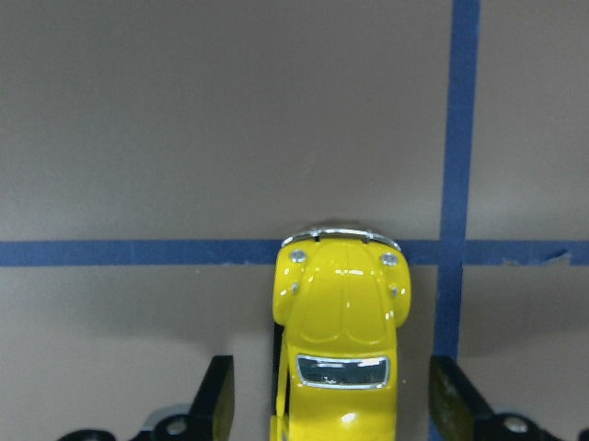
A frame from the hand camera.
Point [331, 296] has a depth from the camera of 14.0 cm.
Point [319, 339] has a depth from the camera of 13.7 cm.
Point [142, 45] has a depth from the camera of 15.0 cm.
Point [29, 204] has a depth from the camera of 15.8 cm.
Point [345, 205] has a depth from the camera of 16.1 cm.
